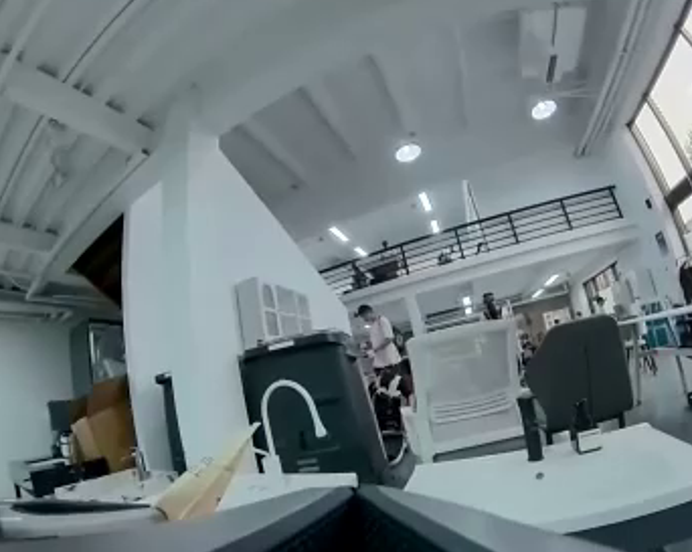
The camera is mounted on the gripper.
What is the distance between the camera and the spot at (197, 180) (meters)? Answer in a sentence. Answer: Looking through the camera, the spot at (197, 180) is about 1.50 meters away.
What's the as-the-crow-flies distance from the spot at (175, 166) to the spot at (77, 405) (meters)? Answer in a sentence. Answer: The Euclidean distance from the spot at (175, 166) to the spot at (77, 405) measures 1.74 meters.
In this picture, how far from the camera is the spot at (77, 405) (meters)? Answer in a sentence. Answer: The camera is separated from the spot at (77, 405) by 1.61 meters.
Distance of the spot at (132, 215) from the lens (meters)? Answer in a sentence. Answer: Measured from the camera, the spot at (132, 215) is 2.09 meters away.
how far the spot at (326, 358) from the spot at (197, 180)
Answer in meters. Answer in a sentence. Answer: The spot at (197, 180) lies at a distance from the spot at (326, 358) of about 1.12 meters.
